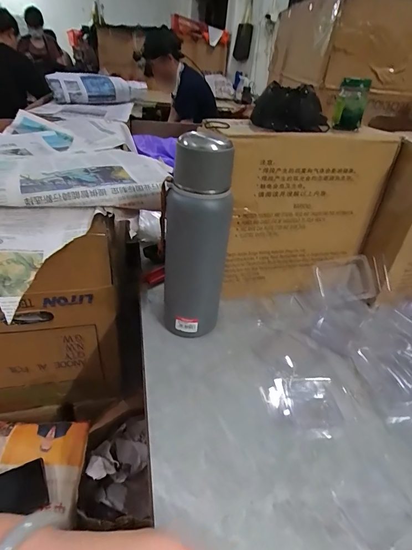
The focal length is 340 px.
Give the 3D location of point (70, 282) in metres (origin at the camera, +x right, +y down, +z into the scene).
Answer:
(-0.236, 0.013, 0.585)

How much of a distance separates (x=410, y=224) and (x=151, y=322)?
426 mm

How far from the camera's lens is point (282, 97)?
0.453 meters

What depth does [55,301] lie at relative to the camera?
597 millimetres

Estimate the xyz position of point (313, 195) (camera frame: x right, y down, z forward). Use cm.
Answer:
(16.6, -12.3, 52.2)

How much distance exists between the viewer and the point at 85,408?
2.524 ft

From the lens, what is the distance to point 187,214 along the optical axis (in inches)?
16.07

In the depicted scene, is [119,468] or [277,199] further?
[119,468]

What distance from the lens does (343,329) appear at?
542 millimetres

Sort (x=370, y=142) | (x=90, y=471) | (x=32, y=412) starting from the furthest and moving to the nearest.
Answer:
(x=32, y=412) → (x=90, y=471) → (x=370, y=142)

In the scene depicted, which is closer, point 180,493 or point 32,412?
point 180,493

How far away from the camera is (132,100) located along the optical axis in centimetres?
135.8

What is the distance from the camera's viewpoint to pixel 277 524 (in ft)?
1.020

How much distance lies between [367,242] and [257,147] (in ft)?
0.922

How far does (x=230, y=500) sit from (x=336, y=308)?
0.359 meters

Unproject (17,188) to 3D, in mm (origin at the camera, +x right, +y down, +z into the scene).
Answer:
(-259, -118, 463)

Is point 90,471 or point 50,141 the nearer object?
point 90,471

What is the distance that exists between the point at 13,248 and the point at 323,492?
1.492 ft

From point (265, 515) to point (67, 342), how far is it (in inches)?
19.00

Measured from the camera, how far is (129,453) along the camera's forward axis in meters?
0.657

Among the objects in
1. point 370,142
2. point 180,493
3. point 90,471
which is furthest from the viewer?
point 90,471

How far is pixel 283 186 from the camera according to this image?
499 mm

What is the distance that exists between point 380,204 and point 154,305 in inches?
16.15
